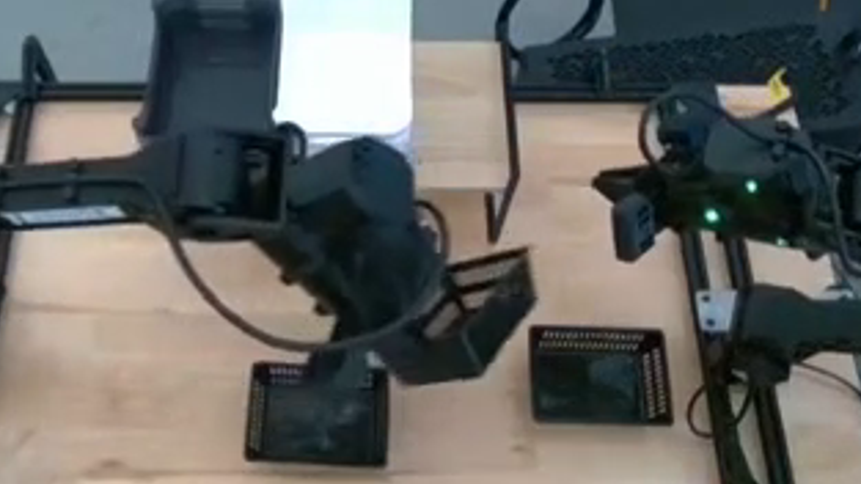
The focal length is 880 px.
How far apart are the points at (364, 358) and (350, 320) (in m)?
0.044
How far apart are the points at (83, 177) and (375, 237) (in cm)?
21.8
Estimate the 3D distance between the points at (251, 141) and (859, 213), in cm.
47.1
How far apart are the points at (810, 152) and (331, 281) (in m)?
0.370
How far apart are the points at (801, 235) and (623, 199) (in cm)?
14.3
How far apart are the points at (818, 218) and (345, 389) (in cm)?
38.9
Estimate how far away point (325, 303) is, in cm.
68.5
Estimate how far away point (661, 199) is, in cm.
80.1
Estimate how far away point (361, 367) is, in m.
0.642
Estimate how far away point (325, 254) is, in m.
0.653
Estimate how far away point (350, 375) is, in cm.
63.4
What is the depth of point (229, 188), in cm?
59.4
